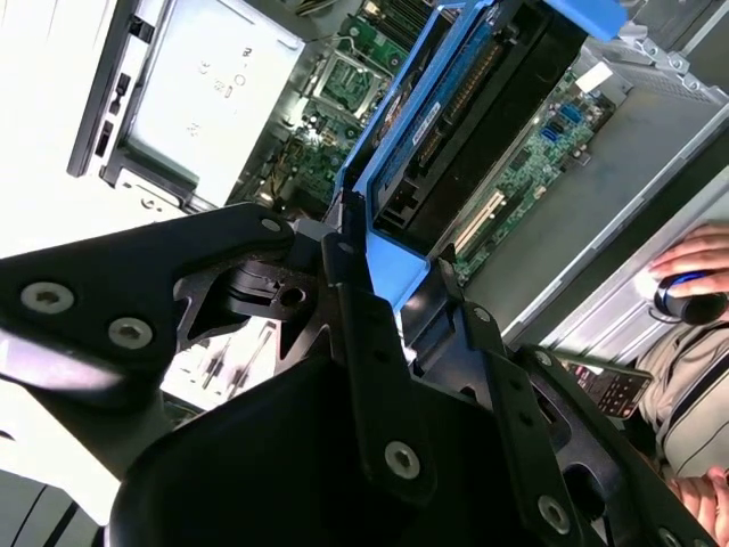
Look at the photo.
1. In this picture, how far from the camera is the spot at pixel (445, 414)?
The spot at pixel (445, 414) sits about 3.4 in away.
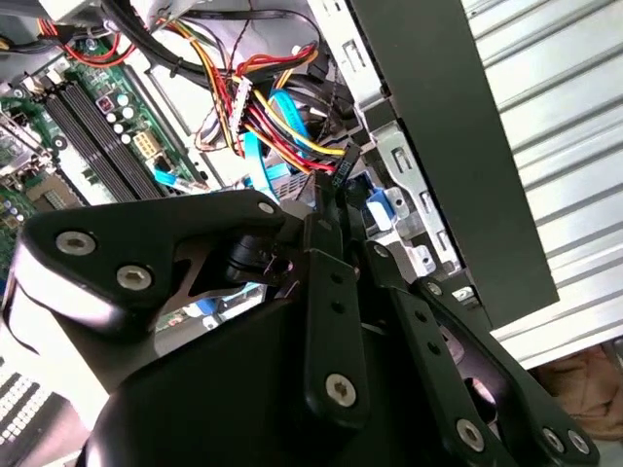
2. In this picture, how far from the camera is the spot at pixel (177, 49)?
The spot at pixel (177, 49) sits about 11.7 in away.
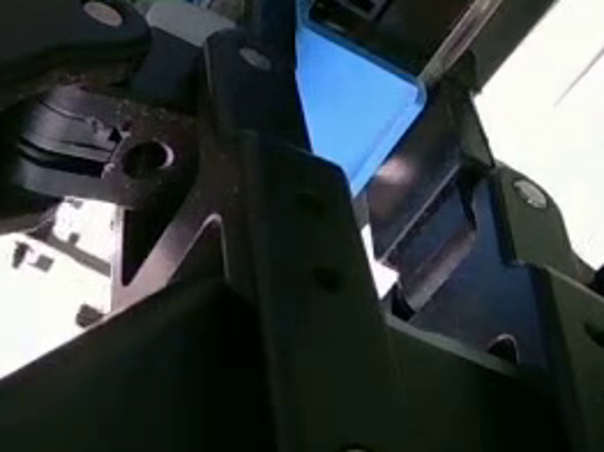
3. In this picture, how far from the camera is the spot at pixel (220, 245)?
The spot at pixel (220, 245) sits about 3.6 in away.
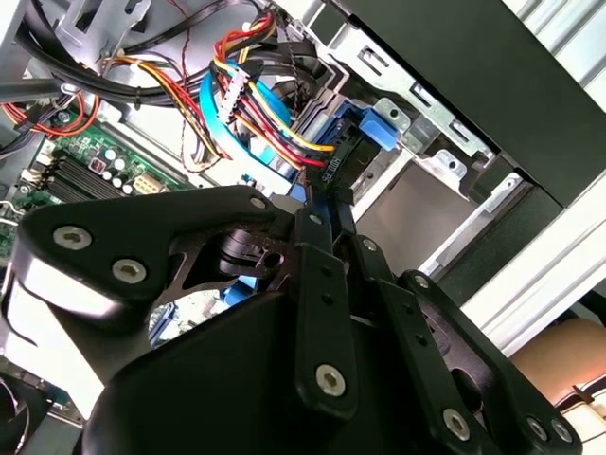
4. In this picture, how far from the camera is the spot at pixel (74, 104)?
The spot at pixel (74, 104) sits about 11.4 in away.
